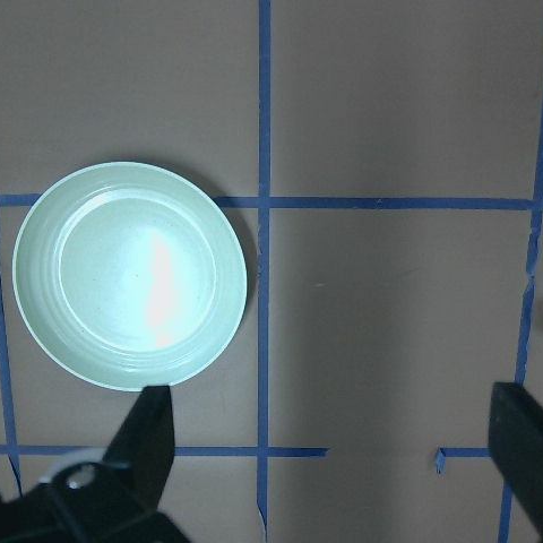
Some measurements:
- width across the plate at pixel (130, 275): 19.7 centimetres
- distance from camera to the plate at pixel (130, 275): 46.5 centimetres
